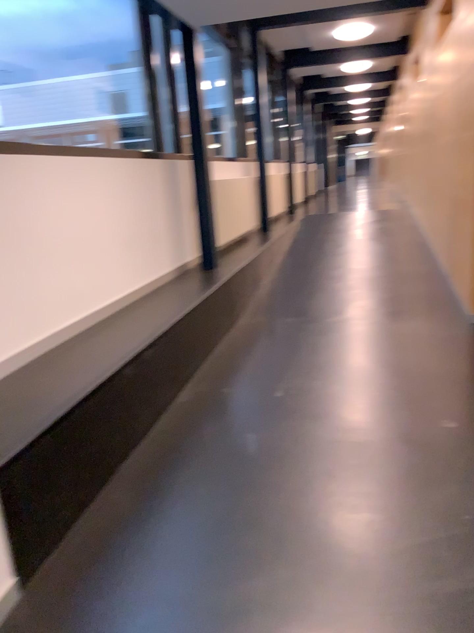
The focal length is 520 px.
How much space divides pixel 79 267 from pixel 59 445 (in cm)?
154

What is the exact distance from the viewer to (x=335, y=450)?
262cm

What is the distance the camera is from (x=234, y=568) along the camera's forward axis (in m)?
1.87

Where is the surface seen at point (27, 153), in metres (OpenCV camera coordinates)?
(-1.13, -0.85, 2.85)

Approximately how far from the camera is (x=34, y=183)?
2.93 meters

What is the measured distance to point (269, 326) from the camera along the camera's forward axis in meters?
4.68

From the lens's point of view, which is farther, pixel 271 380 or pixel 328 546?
pixel 271 380

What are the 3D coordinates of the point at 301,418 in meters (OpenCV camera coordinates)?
(0.37, 0.62, 2.99)

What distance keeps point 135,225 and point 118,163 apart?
54 centimetres

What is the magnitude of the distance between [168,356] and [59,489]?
145cm

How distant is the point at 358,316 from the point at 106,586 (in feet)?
11.2

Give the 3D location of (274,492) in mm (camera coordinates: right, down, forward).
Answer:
(168, 803, 2311)

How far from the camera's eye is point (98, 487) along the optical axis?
2.49 m

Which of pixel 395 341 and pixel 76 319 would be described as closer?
pixel 76 319

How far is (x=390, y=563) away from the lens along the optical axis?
184cm

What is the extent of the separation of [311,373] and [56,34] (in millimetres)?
3456

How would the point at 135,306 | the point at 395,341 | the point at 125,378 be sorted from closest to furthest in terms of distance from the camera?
the point at 125,378
the point at 135,306
the point at 395,341

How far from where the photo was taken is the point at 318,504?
2.20 metres

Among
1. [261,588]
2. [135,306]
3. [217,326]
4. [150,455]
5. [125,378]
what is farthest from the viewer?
[217,326]

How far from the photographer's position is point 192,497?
2.31m

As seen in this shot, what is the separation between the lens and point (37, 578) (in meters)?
1.89

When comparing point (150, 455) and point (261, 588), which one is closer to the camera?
point (261, 588)

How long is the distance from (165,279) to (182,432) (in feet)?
6.99
